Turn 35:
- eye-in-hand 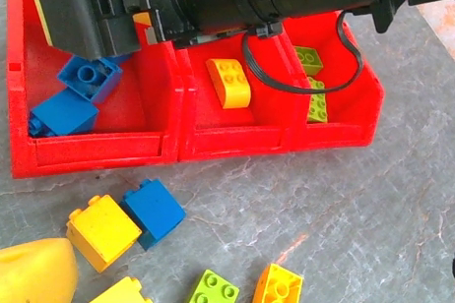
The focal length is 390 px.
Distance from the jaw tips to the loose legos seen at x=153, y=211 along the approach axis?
about 0.161 m

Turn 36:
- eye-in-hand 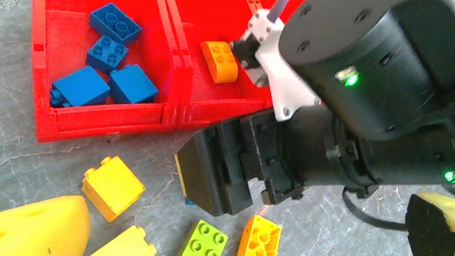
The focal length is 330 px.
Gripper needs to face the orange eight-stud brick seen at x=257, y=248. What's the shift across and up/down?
right: 0.013 m; down: 0.198 m

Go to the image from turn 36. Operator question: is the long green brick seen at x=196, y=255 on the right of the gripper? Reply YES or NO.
NO

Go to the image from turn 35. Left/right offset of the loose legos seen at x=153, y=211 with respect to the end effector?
left: 0.082 m

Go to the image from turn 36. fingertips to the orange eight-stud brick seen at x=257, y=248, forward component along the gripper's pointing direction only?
about 0.143 m

